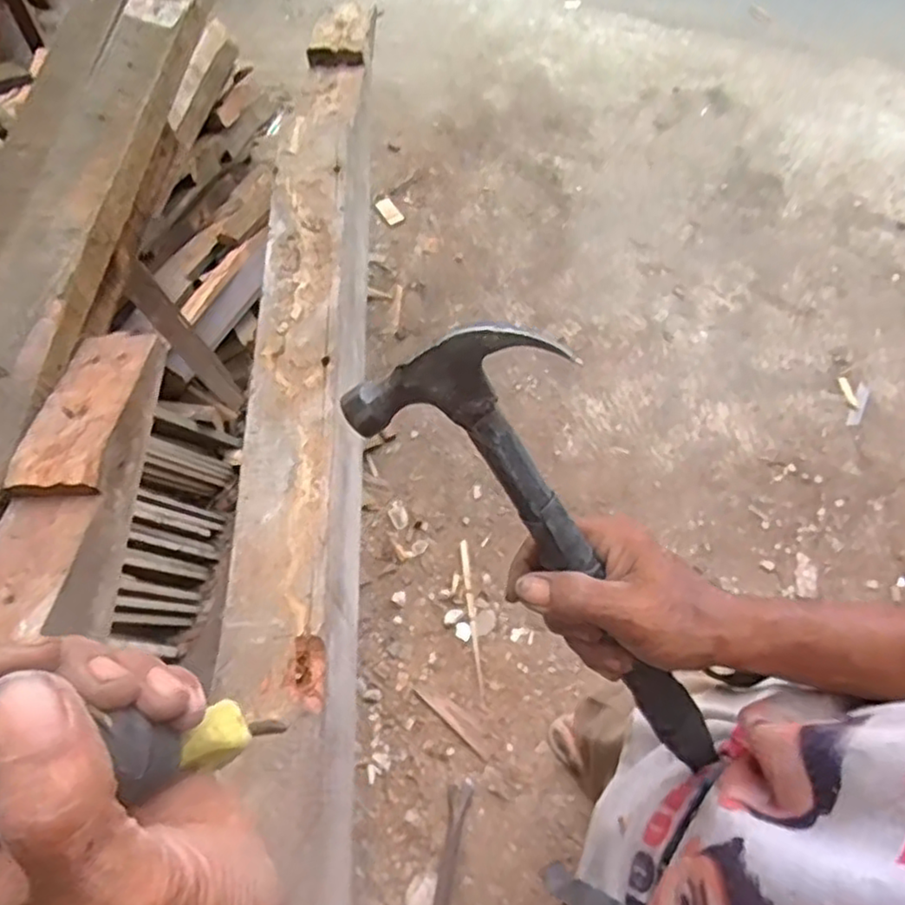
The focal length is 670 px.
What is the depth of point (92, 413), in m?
0.51
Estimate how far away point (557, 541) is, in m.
0.36
